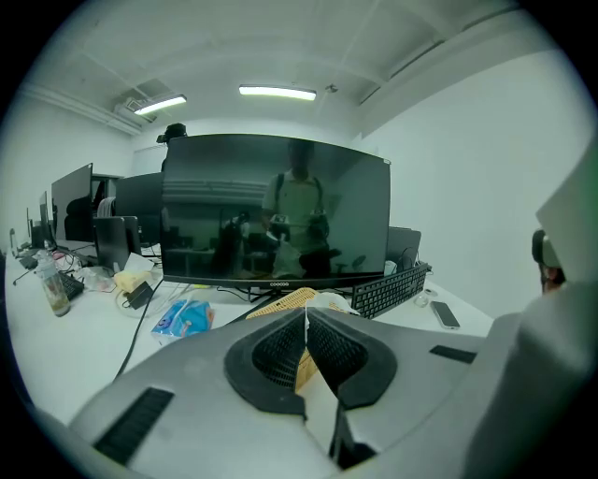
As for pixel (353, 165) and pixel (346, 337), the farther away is pixel (353, 165).
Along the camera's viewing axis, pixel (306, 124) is 2.4 m out.
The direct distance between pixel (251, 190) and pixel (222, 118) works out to 3.2 m.
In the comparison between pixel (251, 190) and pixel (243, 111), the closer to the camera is pixel (251, 190).
